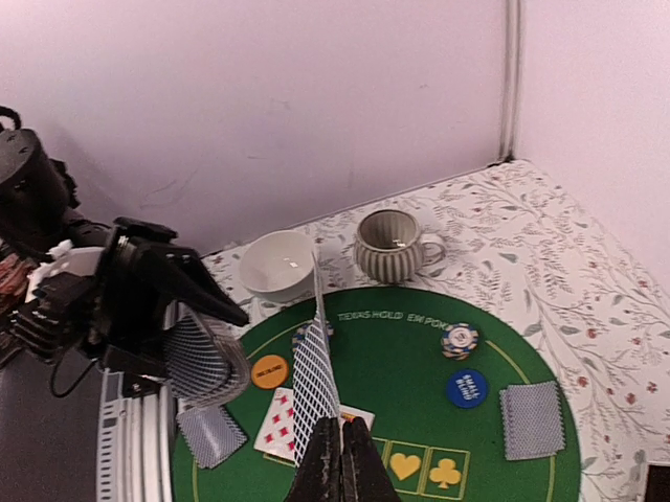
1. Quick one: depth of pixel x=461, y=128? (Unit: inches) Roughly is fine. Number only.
26
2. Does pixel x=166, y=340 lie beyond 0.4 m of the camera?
no
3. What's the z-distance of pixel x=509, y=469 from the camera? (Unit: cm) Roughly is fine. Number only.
30
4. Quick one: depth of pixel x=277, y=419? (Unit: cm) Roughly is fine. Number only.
39
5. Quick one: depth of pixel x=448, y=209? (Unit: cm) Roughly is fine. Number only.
60
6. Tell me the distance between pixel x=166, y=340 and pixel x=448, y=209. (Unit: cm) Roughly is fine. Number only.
50
